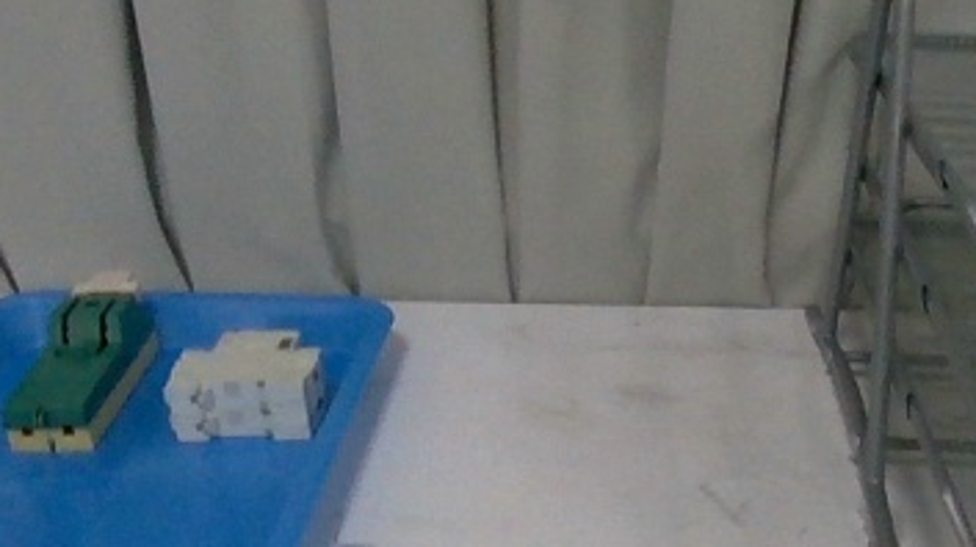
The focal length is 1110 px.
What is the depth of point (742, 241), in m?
0.70
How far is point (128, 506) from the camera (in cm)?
55.0
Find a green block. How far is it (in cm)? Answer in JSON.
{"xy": [76, 374], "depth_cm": 59.6}
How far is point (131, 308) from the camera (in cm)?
63.6
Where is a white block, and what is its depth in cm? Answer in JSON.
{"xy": [247, 390], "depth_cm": 57.8}
